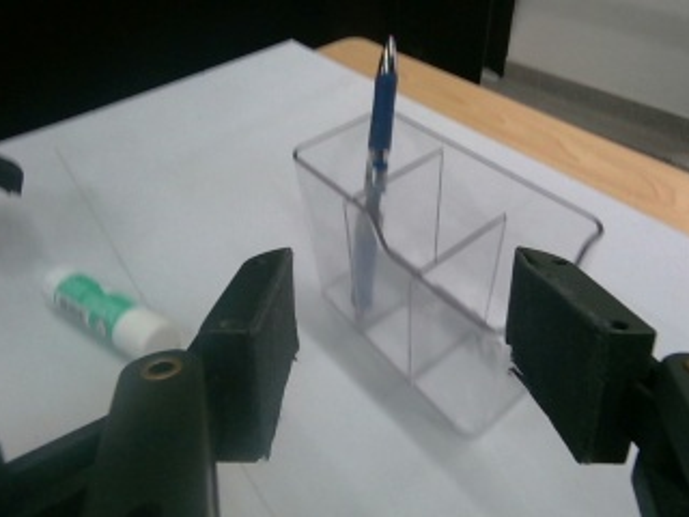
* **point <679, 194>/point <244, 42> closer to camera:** Point <679, 194>
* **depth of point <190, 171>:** 401mm
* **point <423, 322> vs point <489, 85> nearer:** Point <423, 322>
